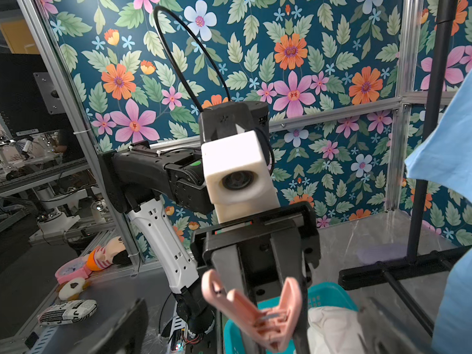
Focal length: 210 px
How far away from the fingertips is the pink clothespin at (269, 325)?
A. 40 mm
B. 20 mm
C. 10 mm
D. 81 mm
B.
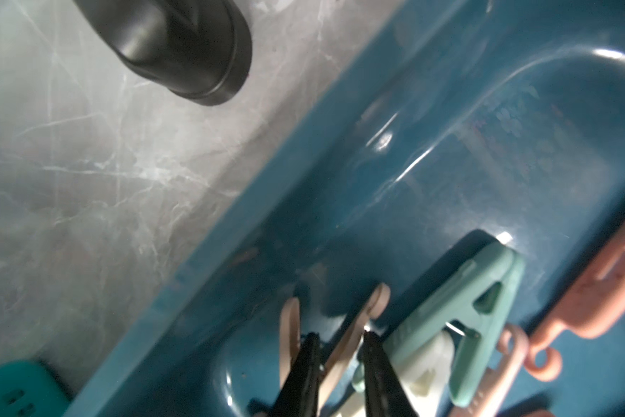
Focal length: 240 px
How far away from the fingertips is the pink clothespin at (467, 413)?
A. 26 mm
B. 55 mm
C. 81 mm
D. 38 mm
B.
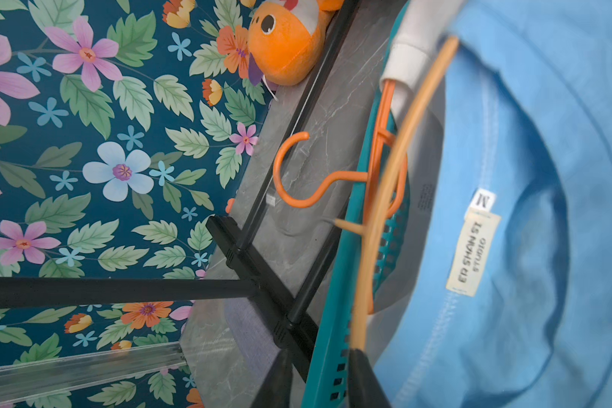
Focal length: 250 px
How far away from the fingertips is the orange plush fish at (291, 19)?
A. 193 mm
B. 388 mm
B.
